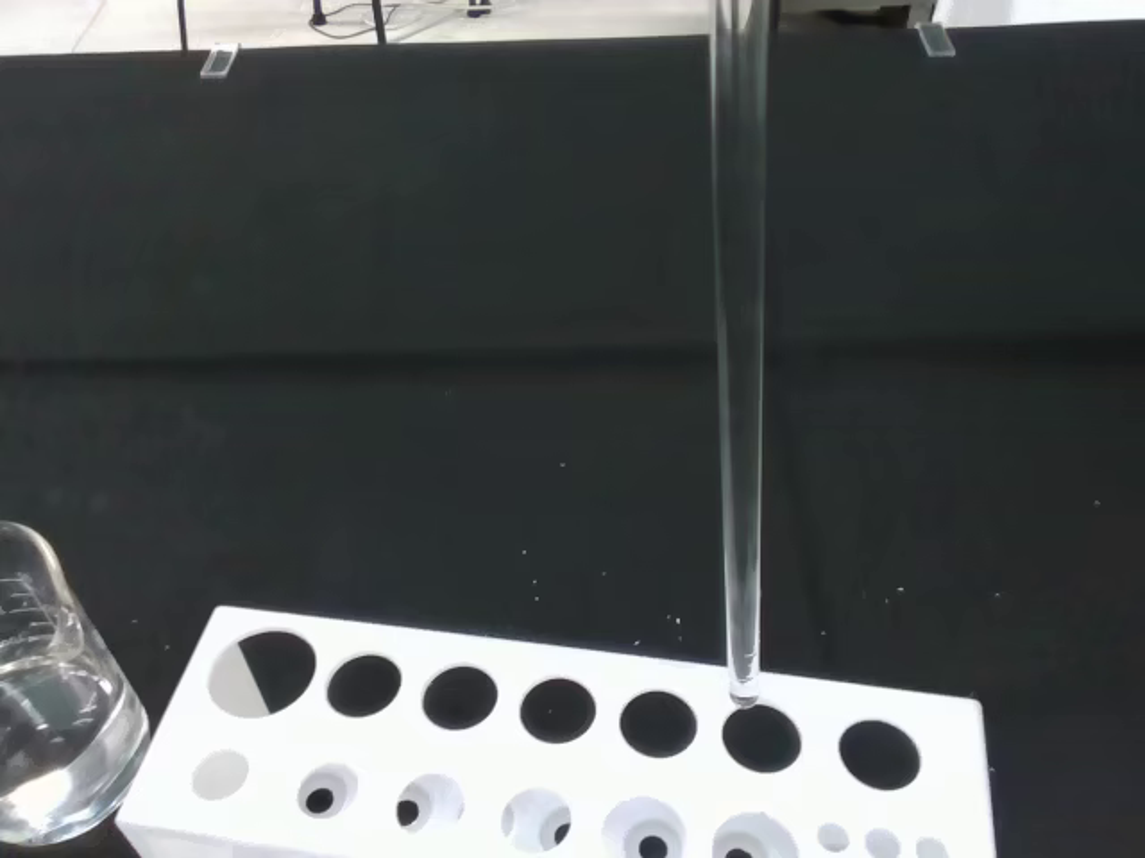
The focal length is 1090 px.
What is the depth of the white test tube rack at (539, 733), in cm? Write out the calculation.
True size: about 22.9 cm
Opposite edges: (158, 732), (983, 732)
Size in the image = 983 - 158 = 825 px
Distance from the camera = focal length * true size / size in the image = 1090 * 22.9 / 825 = 30.3 cm
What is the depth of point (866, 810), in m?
0.29
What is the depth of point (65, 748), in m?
0.36
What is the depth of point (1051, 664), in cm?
42.4
